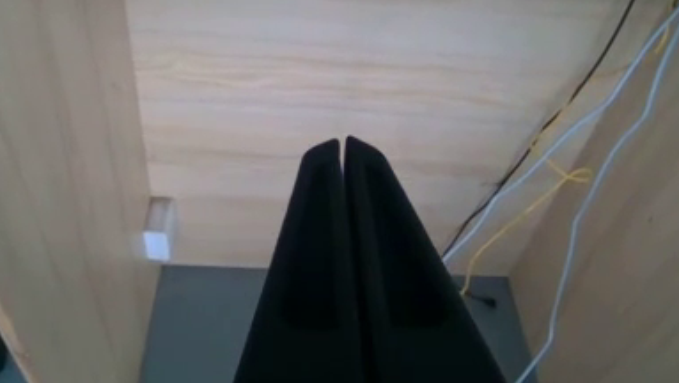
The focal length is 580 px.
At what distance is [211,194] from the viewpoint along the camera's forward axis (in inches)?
39.48

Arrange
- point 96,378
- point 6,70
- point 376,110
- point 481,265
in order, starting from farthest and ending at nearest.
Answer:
point 481,265 > point 376,110 > point 96,378 > point 6,70

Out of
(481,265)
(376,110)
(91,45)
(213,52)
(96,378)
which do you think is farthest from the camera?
(481,265)

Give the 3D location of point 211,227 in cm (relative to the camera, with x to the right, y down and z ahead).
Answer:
(-24.0, 6.9, 106.5)

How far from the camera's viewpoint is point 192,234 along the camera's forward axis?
1076mm

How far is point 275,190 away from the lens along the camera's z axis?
3.325 ft

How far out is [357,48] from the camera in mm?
825

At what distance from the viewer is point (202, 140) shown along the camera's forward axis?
0.916 m

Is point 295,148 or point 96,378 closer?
point 96,378

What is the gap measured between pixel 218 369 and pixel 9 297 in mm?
618

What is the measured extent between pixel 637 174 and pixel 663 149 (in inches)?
2.26

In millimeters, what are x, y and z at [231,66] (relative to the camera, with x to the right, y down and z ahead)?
(-158, -175, 822)

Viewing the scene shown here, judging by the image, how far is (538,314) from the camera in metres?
1.102

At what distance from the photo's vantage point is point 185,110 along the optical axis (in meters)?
0.867

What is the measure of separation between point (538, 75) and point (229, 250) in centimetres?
62.4

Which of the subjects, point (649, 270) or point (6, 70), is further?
point (649, 270)

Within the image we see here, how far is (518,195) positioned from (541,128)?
0.498 feet

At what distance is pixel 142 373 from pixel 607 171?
82.5 cm

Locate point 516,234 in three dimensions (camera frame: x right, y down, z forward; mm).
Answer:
(327, 84, 1141)

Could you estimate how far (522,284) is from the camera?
1.154m

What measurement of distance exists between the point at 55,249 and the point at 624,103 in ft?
2.600

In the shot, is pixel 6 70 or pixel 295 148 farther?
pixel 295 148

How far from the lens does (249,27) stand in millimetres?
781
